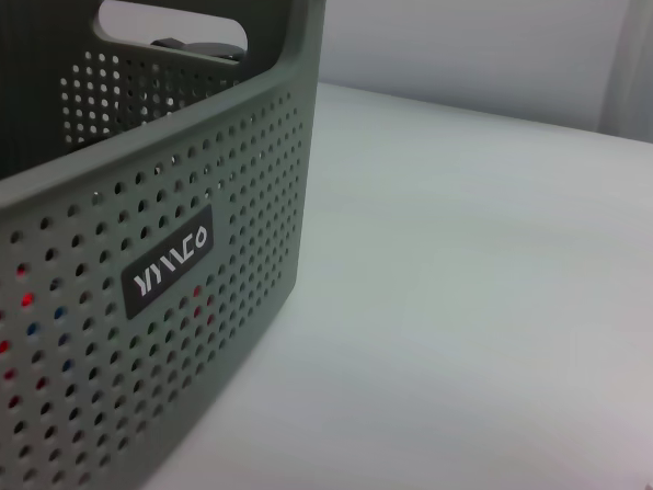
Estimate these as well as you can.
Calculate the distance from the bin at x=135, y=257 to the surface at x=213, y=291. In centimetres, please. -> 6.4
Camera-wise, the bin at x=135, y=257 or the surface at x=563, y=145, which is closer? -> bin at x=135, y=257
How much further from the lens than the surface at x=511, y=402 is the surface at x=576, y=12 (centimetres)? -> 39.1
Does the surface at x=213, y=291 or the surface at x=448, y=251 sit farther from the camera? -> surface at x=448, y=251
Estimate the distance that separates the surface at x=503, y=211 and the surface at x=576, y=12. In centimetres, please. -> 31.8
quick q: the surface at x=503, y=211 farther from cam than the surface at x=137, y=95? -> Yes.
